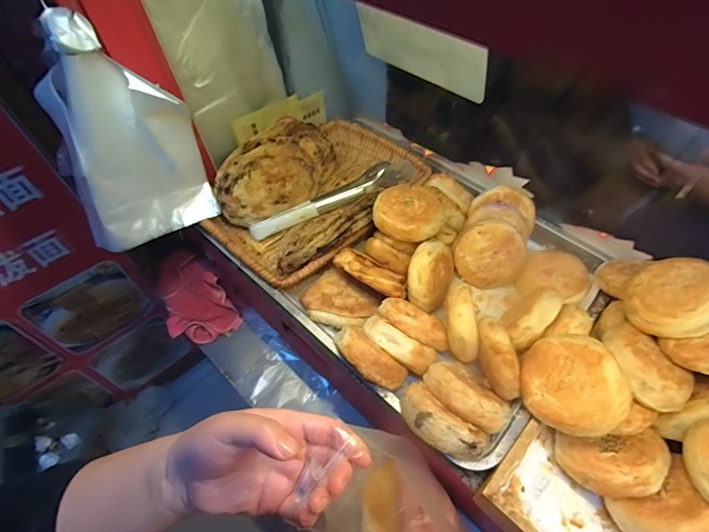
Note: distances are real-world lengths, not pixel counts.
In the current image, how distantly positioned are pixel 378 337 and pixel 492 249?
0.752ft

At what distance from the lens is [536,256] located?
56.9cm

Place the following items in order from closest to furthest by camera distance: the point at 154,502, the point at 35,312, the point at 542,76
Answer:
the point at 154,502, the point at 542,76, the point at 35,312

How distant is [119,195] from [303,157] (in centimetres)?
28.1

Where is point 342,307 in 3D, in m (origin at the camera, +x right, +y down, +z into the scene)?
(-0.013, 0.059, 0.524)

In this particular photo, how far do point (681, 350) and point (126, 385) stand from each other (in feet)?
5.294

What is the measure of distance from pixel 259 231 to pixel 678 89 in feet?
2.198

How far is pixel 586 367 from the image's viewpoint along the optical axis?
1.174 feet

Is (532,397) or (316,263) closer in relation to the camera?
(532,397)

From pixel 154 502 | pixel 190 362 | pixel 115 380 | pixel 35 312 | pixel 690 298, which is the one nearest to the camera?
pixel 154 502

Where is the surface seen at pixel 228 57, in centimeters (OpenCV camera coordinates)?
(-18.6, -31.3, 60.5)

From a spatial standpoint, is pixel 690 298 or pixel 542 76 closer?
pixel 690 298

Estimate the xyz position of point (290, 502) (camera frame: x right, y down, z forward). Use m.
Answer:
(-0.047, 0.179, 0.282)

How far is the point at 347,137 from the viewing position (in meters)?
0.793

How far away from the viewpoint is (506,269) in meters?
0.555

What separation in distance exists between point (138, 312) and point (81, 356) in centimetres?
20.3

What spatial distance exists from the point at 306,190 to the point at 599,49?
0.501m

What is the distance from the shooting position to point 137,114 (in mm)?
486

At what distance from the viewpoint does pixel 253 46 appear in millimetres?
622

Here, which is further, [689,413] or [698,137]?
[698,137]

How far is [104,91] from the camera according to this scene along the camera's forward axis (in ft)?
1.526

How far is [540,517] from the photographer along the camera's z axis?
0.369 m

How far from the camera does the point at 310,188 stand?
0.684 m
